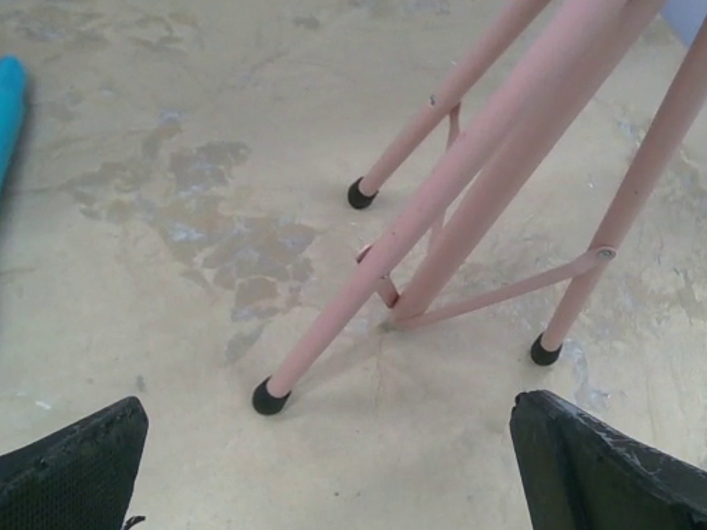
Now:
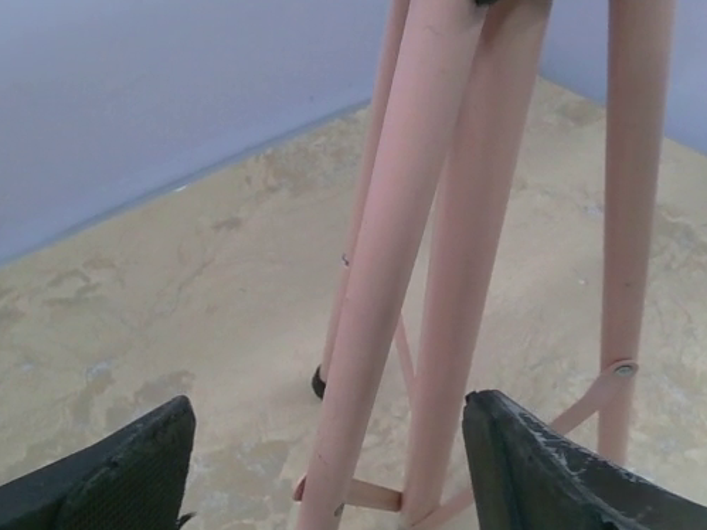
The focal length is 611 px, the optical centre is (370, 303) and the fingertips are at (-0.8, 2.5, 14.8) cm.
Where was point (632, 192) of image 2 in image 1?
[671, 125]
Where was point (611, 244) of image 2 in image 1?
[637, 163]
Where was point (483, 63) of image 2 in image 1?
[618, 17]
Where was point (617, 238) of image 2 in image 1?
[643, 159]
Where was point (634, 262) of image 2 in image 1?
[648, 180]
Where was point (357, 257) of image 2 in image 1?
[469, 128]
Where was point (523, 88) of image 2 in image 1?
[631, 37]
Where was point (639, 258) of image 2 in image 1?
[652, 179]
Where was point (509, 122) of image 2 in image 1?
[612, 59]
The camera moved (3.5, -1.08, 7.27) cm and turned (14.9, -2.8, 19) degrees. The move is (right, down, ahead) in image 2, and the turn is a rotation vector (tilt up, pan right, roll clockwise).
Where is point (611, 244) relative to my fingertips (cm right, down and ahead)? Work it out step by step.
Same point in image 1: (637, 163)
Lens distortion: small
With the camera's turn undone = (637, 163) rotated by (-14.9, 2.8, -19) degrees = (627, 238)
Disparity in x = 627 − 611 = 16 px
Pixels from centre = 627 − 370 = 257 px
Depth = (focal length × move right − pixels from centre × move ahead) ÷ disparity = (611 × 3.5 − 257 × 7.27) ÷ 16 = (2138.5 − 1868.39) ÷ 16 = 270.11 ÷ 16 = 16.9 cm
Right of the camera = (x − centre x) × depth ÷ focal length = (611 − 370) × 16.9 ÷ 611 = 6.7 cm
Down from the camera = (y − centre y) × depth ÷ focal length = (244 − 303) × 16.9 ÷ 611 = -1.6 cm
From the fingertips = (right, down, depth) − fingertips = (6.7, -1.6, 16.9) − (-0.8, 2.5, 14.8) = (7.5, -4.1, 2.1) cm
Between the fingers? no
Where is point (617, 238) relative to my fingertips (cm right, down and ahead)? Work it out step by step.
Same point in image 1: (643, 159)
Lens distortion: small
With the camera's turn undone = (643, 159) rotated by (-14.9, 2.8, -19) degrees = (631, 233)
Disparity in x = 631 − 617 = 14 px
Pixels from centre = 631 − 370 = 261 px
Depth = (focal length × move right − pixels from centre × move ahead) ÷ disparity = (611 × 3.5 − 261 × 7.27) ÷ 14 = (2138.5 − 1897.47) ÷ 14 = 241.03 ÷ 14 = 17.2 cm
Right of the camera = (x − centre x) × depth ÷ focal length = (617 − 370) × 17.2 ÷ 611 = 7.0 cm
Down from the camera = (y − centre y) × depth ÷ focal length = (238 − 303) × 17.2 ÷ 611 = -1.8 cm
From the fingertips = (right, down, depth) − fingertips = (7.0, -1.8, 17.2) − (-0.8, 2.5, 14.8) = (7.8, -4.3, 2.4) cm
Between the fingers? no
